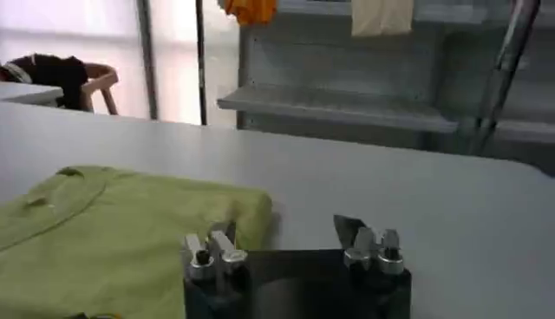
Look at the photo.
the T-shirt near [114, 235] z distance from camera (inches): 10.4
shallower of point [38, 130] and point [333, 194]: point [333, 194]
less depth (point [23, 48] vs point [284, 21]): point [284, 21]
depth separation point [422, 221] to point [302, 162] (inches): 5.3
